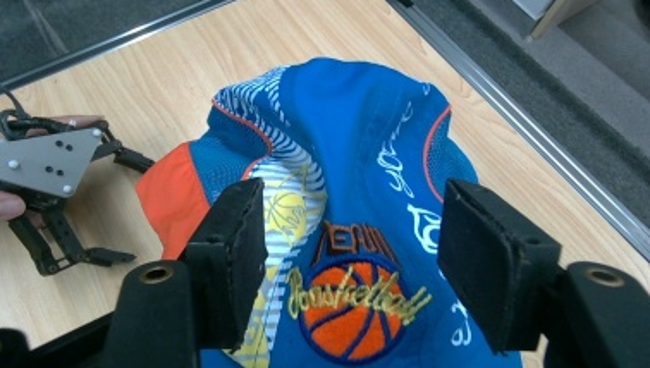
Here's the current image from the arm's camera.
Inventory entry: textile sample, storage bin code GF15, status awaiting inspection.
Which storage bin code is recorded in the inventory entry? The recorded storage bin code is GF15.
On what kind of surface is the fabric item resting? It is resting on a light surface with a wood-grain finish.
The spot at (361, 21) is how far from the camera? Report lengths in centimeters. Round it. 52 centimeters
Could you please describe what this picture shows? The picture shows a blue fabric item with orange and patterned sections and a basketball emblem, seen between two black gripper jaws, with a second mechanical gripper at the left.
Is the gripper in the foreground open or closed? The gripper in the foreground is open.
